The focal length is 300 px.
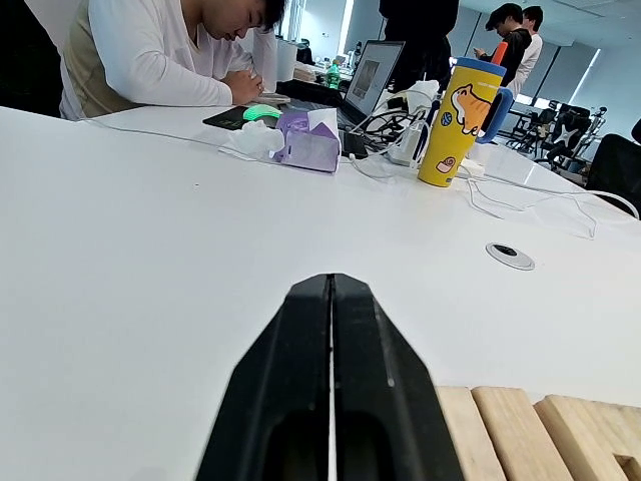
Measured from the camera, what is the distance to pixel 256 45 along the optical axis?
1.066 meters

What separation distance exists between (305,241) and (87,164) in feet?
0.903

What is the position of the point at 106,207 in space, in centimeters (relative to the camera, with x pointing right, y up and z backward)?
(-20.7, 5.2, -28.6)

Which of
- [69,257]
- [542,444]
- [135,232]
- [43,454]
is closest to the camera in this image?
[43,454]

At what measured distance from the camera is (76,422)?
13.6cm

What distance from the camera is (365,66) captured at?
1033 millimetres

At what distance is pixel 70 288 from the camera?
198 mm

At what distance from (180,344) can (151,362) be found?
0.058 feet

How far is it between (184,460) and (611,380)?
29.8 centimetres

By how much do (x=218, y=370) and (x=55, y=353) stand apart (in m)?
0.084

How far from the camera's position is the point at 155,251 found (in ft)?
0.817

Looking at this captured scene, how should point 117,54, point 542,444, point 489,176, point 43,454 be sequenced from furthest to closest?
1. point 489,176
2. point 117,54
3. point 542,444
4. point 43,454

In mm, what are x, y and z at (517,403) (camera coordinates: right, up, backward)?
(110, -81, -176)

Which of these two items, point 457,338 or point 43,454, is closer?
point 43,454

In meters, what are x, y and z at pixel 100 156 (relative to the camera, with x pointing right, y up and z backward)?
(-0.281, 0.132, -0.377)

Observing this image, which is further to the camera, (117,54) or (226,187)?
(117,54)

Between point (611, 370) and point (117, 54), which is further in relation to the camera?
point (117, 54)

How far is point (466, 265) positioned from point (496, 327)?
102mm

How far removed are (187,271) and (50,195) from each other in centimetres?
17.1

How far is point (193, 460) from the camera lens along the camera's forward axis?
133mm

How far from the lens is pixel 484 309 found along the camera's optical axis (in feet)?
0.907

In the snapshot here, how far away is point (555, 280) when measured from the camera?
359mm

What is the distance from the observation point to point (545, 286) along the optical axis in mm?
341
